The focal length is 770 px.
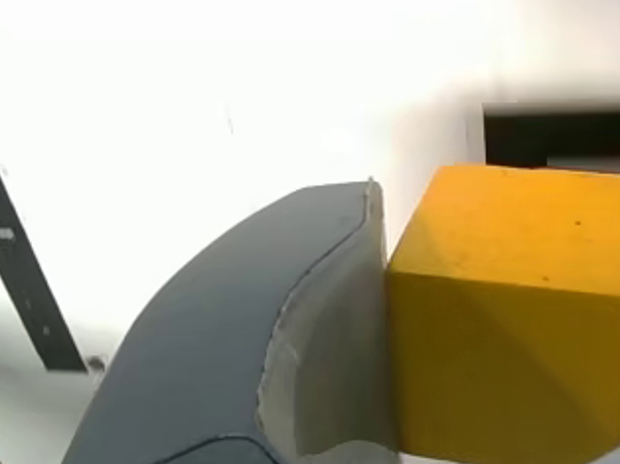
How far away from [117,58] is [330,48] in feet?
0.22

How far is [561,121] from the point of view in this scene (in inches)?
8.61

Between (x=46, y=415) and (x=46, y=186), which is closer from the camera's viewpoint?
(x=46, y=186)

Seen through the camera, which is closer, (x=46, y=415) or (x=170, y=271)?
(x=170, y=271)

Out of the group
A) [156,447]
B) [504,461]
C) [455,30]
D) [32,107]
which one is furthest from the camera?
[32,107]

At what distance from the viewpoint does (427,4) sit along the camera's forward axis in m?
0.21

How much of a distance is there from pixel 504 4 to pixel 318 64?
0.185ft

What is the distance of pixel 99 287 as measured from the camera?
30.1cm

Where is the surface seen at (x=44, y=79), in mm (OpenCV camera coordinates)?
(-84, -49, 258)

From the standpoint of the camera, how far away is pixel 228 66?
9.36 inches

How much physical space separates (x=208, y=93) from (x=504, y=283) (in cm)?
15.3

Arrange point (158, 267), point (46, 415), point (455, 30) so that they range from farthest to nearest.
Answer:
1. point (46, 415)
2. point (158, 267)
3. point (455, 30)

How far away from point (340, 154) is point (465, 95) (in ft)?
0.14

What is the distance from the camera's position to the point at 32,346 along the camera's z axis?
0.33 meters

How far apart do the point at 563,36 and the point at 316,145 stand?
0.266ft

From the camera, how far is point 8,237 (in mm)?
299

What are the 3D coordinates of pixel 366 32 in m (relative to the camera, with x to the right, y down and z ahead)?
(0.016, -0.057, 0.221)

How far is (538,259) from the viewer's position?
0.12m

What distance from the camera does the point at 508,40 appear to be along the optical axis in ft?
0.69

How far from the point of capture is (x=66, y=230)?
0.29 meters

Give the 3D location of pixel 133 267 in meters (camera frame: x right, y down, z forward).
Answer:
(-0.064, 0.013, 0.291)

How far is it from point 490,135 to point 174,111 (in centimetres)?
10.0

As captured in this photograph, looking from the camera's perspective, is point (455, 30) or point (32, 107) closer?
point (455, 30)
